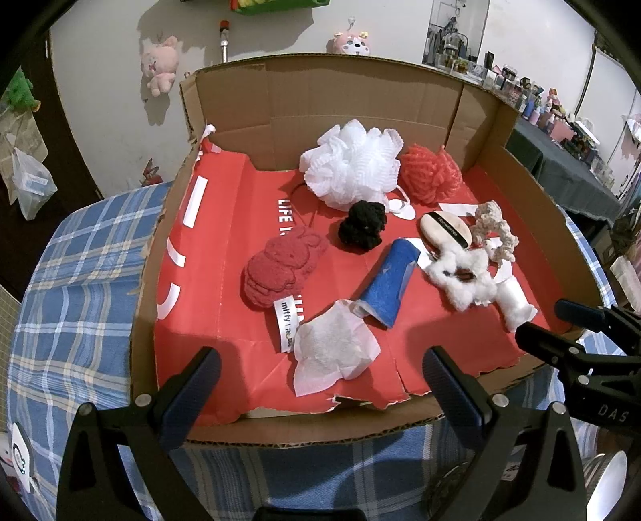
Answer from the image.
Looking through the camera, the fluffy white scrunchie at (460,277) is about 7.5 in away.
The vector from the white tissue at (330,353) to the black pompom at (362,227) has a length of 3.8 in.
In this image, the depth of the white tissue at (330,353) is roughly 5.7 in.
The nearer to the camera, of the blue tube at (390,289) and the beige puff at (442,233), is the blue tube.
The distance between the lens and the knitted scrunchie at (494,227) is 7.8 in.
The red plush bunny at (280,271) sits 6.2 in from the camera.
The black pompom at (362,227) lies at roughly 7.2 in from the camera.
